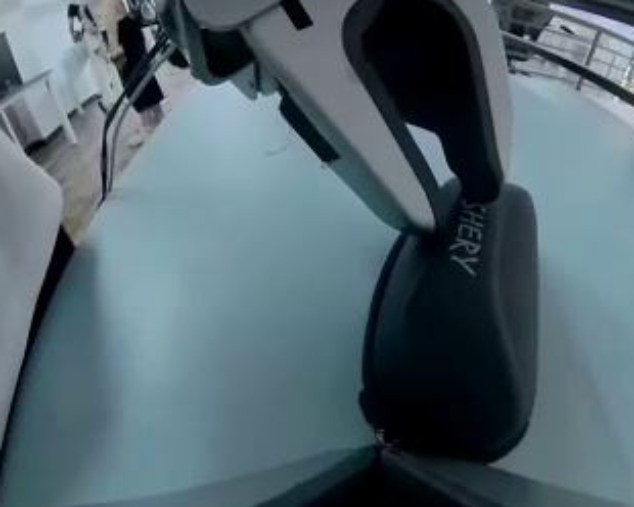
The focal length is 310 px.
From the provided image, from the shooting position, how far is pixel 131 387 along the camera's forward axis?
0.504 feet

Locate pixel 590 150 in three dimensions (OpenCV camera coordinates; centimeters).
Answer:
(34.5, -15.1, 30.3)

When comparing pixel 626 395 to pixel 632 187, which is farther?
pixel 632 187

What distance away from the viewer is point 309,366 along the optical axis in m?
0.148

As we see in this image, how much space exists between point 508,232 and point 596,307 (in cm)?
10.3

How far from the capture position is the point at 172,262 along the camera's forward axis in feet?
0.717

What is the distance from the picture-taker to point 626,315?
137 millimetres

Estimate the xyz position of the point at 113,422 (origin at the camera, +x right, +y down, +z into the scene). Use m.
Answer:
(-0.112, 0.084, 0.140)

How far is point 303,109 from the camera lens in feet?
0.317

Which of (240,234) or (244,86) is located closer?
(244,86)

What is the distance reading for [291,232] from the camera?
0.733 ft

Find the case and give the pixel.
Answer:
(450, 326)

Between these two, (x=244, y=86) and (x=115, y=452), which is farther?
(x=244, y=86)

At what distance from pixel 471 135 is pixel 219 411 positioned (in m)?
0.171

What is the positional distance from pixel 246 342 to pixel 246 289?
0.124 feet

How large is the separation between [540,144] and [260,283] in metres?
0.359

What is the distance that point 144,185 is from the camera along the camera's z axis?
1.012 ft

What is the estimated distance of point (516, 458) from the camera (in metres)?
0.099
